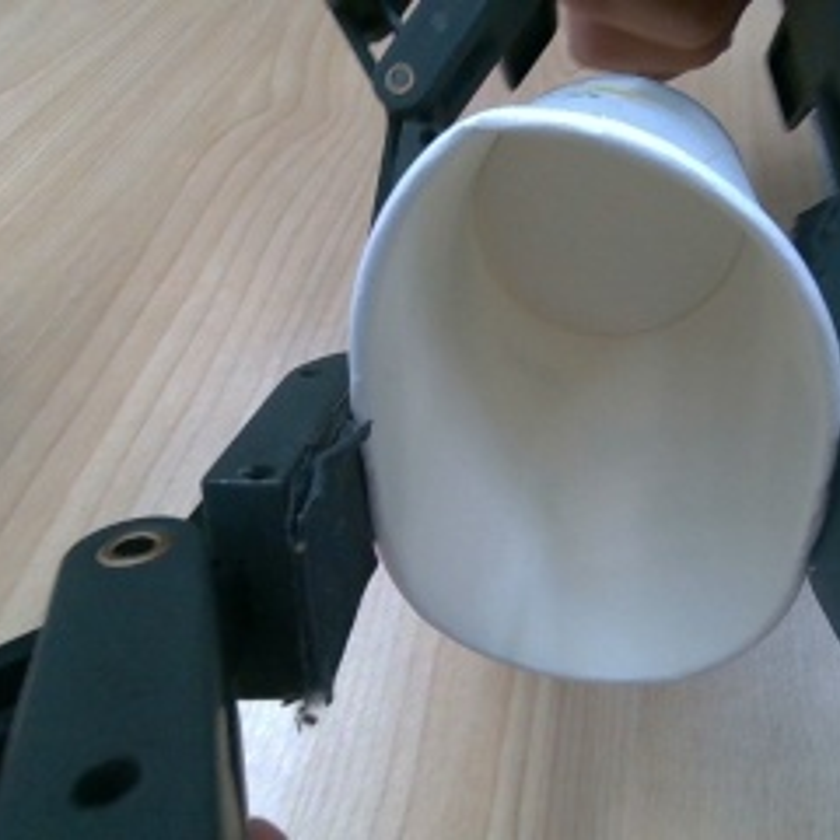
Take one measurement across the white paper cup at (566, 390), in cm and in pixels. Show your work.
True span ≈ 5.5 cm
Opposite edges: (371, 426), (836, 342)
Span in pixels = √((836 - 371)² + (426 - 342)²) = 473 px
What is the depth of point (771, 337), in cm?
10.0
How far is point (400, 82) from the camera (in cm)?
12.8
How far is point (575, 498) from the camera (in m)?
0.118
